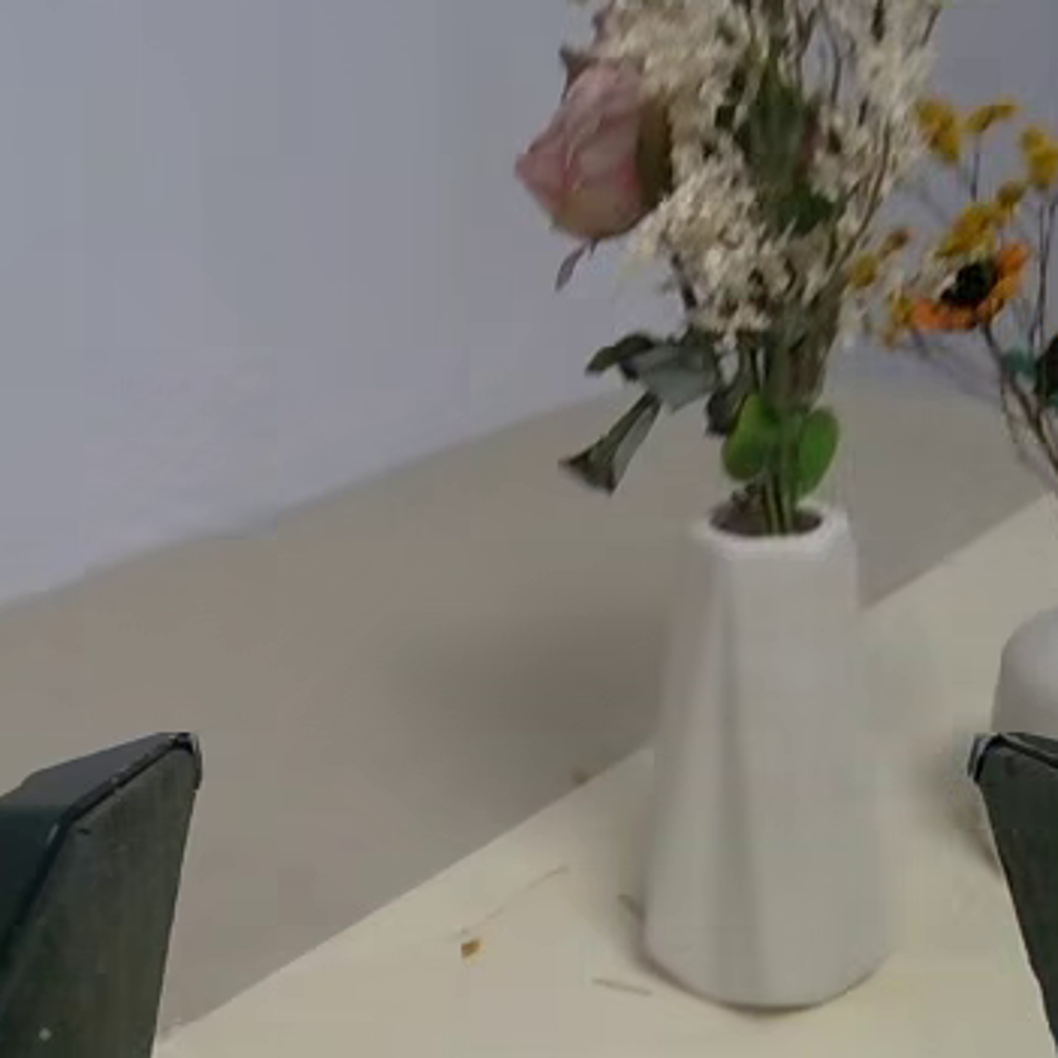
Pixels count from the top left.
### teleop here, will the pink bloom at (x=586, y=155) fit between the pads at 1.7 cm open?
A: Yes
B: No
B

### Give me the range from the camera to the pink bloom at (x=586, y=155).
A: 56 cm
B: 16 cm
C: 30 cm
D: 105 cm
C

